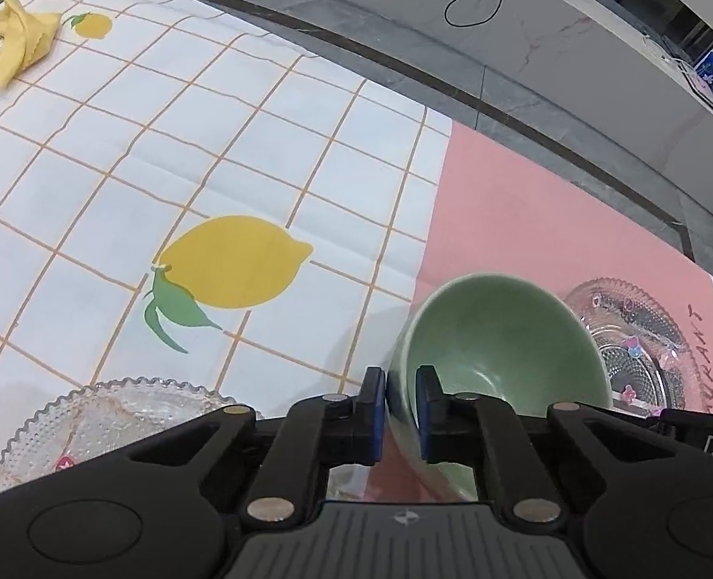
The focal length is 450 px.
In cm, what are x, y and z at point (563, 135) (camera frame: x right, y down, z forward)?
(55.3, -41.6, 108.3)

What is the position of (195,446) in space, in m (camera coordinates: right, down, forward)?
(-0.034, 0.032, 0.086)

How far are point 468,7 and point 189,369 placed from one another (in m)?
1.164

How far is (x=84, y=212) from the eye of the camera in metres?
0.187

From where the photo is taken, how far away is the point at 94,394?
154 millimetres

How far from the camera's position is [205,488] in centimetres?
6.9

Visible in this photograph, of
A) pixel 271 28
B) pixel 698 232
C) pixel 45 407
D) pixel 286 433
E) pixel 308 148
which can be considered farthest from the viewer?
pixel 698 232

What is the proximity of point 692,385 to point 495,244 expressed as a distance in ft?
0.606

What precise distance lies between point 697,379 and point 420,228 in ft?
0.776

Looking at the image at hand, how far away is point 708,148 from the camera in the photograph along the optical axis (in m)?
1.045

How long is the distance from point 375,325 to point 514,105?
1.075 metres

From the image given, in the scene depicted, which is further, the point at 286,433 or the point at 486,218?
the point at 486,218

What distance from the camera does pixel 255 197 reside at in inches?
8.64

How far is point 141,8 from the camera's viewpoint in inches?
10.42

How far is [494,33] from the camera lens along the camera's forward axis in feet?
3.370

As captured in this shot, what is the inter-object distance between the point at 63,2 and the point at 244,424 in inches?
14.22

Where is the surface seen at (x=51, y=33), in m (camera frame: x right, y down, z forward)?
(-0.212, -0.166, 0.217)

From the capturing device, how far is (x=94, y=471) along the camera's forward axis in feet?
0.215

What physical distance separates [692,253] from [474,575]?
1.402 meters

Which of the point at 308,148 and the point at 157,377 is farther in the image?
the point at 308,148

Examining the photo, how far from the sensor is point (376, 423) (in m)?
0.106

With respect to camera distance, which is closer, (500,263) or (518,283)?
(518,283)

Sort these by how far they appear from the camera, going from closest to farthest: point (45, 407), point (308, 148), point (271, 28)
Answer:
point (45, 407) → point (308, 148) → point (271, 28)
